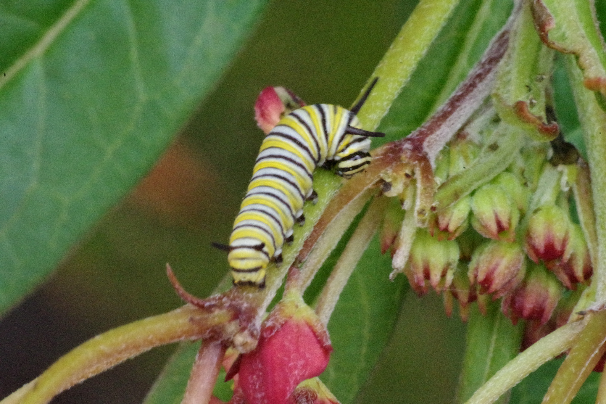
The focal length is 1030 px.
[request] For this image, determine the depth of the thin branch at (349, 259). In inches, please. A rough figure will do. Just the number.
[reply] 4
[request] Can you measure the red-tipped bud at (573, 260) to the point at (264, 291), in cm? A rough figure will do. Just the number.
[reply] 3
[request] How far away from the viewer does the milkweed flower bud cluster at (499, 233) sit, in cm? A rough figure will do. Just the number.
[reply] 11
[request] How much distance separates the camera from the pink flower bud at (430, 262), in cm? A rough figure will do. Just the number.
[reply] 11
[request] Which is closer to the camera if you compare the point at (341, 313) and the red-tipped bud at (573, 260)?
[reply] red-tipped bud at (573, 260)
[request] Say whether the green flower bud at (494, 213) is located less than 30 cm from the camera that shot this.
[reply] yes
